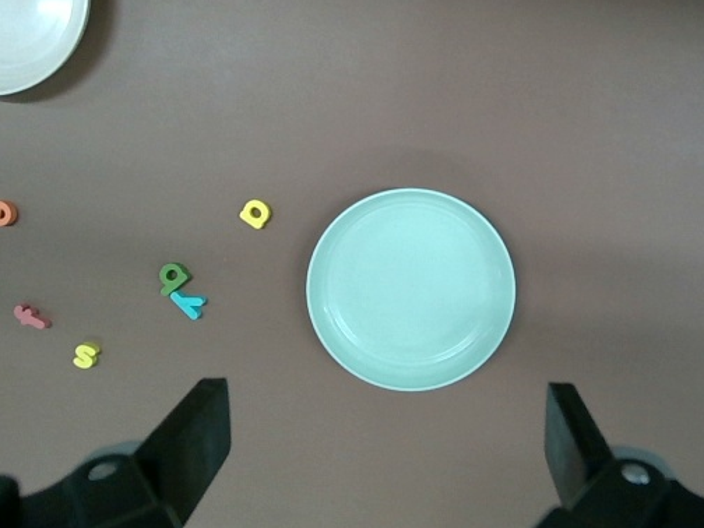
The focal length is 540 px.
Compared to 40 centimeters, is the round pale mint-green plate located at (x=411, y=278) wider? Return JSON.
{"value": false}
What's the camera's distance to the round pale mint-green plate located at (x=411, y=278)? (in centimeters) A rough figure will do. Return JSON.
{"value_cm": 54}
